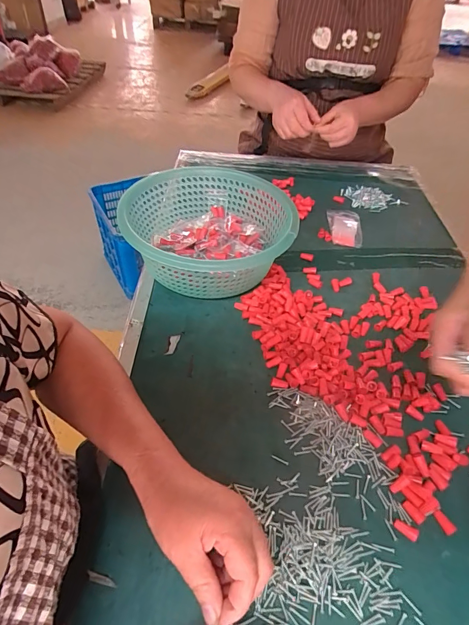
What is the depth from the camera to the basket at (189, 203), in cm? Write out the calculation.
Edges: (118, 227), (299, 227)
Real size across the line of sight ≈ 30.0 cm
Size in pixels = 299 − 118 = 181 px
Focal length ≈ 370 px
Distance from the camera = focal length × real size ÷ size in pixels = 370 × 30.0 ÷ 181 = 61.3 cm
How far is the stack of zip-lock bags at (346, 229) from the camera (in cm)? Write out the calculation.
Edges: (344, 211), (344, 246)
Real size across the line of sight ≈ 7.0 cm
Size in pixels = 246 − 211 = 35 px
Distance from the camera = focal length × real size ÷ size in pixels = 370 × 7.0 ÷ 35 = 74.0 cm
